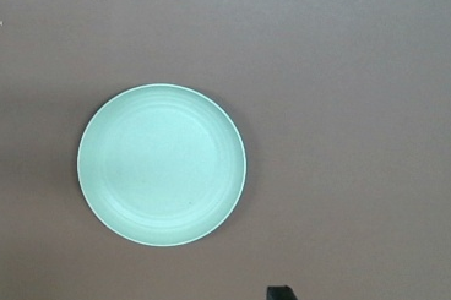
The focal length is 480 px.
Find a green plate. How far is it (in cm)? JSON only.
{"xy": [162, 153], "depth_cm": 64.6}
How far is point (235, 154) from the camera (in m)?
0.630
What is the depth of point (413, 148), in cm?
63.0
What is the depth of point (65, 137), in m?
0.657
